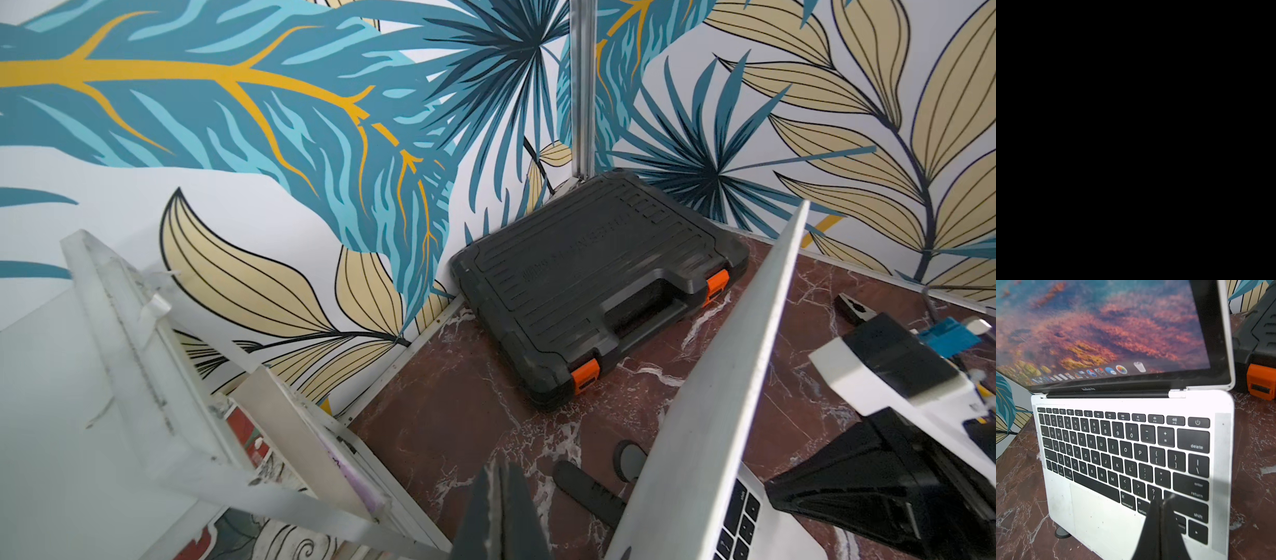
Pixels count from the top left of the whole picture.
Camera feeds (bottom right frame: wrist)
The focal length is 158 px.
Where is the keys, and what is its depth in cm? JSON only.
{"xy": [1196, 512], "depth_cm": 13.2}
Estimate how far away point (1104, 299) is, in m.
0.08
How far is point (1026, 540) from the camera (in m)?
0.30
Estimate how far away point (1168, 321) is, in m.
0.08
